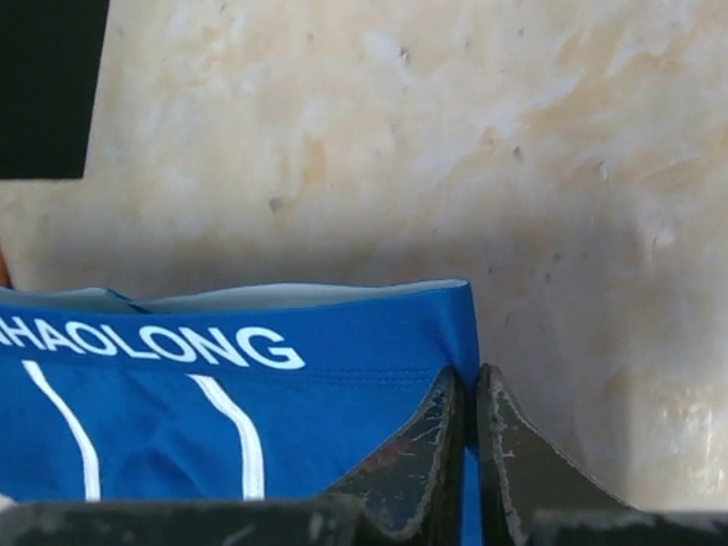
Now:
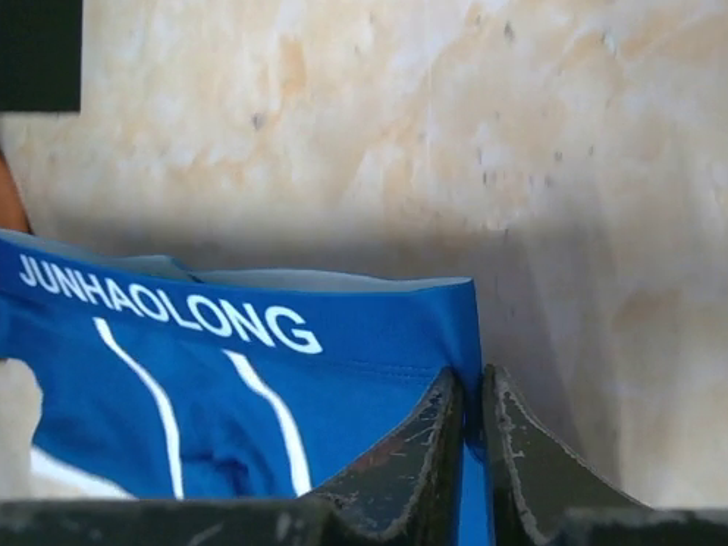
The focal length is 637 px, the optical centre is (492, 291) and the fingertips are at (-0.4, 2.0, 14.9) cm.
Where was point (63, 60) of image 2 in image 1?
[72, 132]
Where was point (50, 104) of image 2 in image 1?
[48, 172]
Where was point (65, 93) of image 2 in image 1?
[70, 161]
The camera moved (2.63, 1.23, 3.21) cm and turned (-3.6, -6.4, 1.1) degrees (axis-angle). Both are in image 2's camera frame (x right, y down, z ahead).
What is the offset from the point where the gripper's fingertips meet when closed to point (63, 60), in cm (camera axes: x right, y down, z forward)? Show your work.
Same point in image 1: (72, 132)
Lens distortion: small
Corrected for the turn = (72, 132) rotated by (3.6, 6.4, -1.1) degrees = (158, 108)
Disparity in x = 158 − 63 = 95 px
Pixels from centre = 158 − 492 = -334 px
Depth = (focal length × move right − pixels from centre × move ahead) / disparity = (637 × 2.63 − (-334) × 3.21) / 95 = (1675.31 − (-1072.14)) / 95 = 2747.45 / 95 = 28.9 cm
Right of the camera ≈ -19.8 cm
Down from the camera ≈ -10.6 cm
Offset = (right, down, depth) − fingertips = (-19.8, -10.6, 28.9) − (-0.4, 2.0, 14.9) = (-19.4, -12.6, 14.0) cm
If I closed now, would that point be between the fingertips? no
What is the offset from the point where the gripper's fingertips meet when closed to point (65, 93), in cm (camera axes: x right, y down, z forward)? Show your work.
Same point in image 1: (70, 161)
Lens distortion: small
Corrected for the turn = (70, 161) rotated by (3.6, 6.4, -1.1) degrees = (158, 136)
Disparity in x = 158 − 65 = 93 px
Pixels from centre = 158 − 492 = -334 px
Depth = (focal length × move right − pixels from centre × move ahead) / disparity = (637 × 2.63 − (-334) × 3.21) / 93 = (1675.31 − (-1072.14)) / 93 = 2747.45 / 93 = 29.5 cm
Right of the camera ≈ -20.1 cm
Down from the camera ≈ -9.4 cm
Offset = (right, down, depth) − fingertips = (-20.1, -9.4, 29.5) − (-0.4, 2.0, 14.9) = (-19.7, -11.4, 14.6) cm
If I closed now, would that point be between the fingertips? no
